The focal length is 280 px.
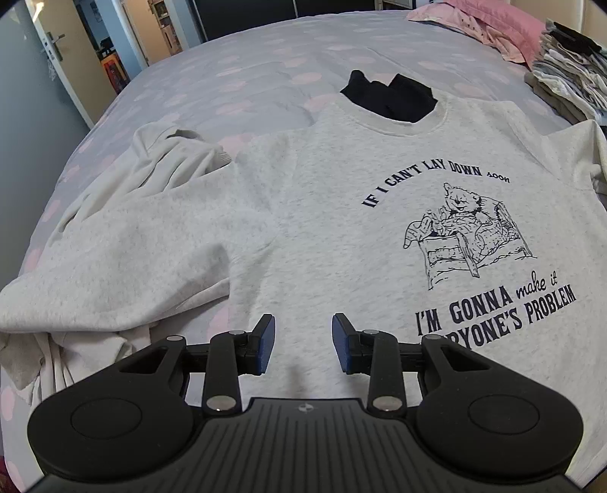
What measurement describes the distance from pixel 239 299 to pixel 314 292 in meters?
0.067

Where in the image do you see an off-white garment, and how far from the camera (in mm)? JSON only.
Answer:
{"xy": [163, 167], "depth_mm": 371}

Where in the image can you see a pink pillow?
[504,27]

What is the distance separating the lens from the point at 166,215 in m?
0.320

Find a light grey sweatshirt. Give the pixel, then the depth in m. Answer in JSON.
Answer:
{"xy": [323, 212], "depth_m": 0.294}

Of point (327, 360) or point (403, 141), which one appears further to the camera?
point (403, 141)

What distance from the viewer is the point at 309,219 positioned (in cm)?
29.2

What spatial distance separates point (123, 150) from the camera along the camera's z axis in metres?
0.529

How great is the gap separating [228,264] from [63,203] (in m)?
0.553

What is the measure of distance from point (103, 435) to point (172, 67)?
4.264ft

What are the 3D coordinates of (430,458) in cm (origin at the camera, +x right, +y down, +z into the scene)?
(2.5, 4.1, 4.2)

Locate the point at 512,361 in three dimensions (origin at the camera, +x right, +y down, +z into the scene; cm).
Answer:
(18.2, 9.2, 18.7)

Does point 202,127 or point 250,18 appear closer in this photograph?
point 202,127

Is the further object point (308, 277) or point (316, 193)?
point (316, 193)

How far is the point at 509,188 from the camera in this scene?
0.286 meters

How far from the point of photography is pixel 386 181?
1.002 ft

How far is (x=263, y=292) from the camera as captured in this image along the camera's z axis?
25.6 centimetres

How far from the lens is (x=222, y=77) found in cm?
65.4

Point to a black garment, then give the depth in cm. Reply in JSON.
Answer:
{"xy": [390, 99], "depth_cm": 36.6}

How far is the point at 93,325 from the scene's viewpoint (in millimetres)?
198

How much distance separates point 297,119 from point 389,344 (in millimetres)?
440
